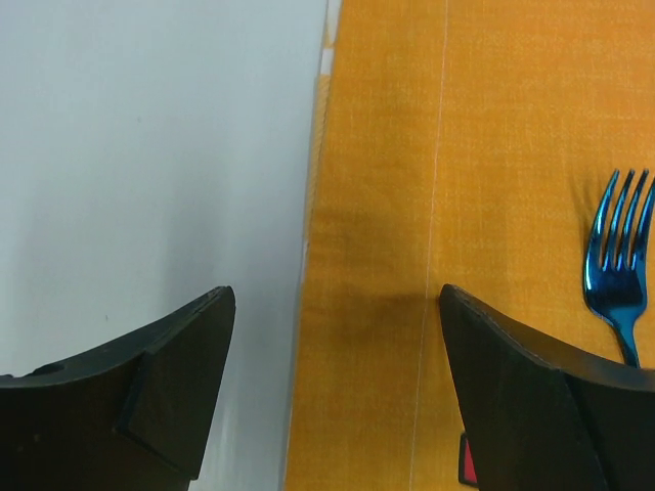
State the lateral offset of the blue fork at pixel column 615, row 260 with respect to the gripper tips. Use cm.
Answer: right: 11.0 cm
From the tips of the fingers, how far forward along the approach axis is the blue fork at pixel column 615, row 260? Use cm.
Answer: about 1.5 cm
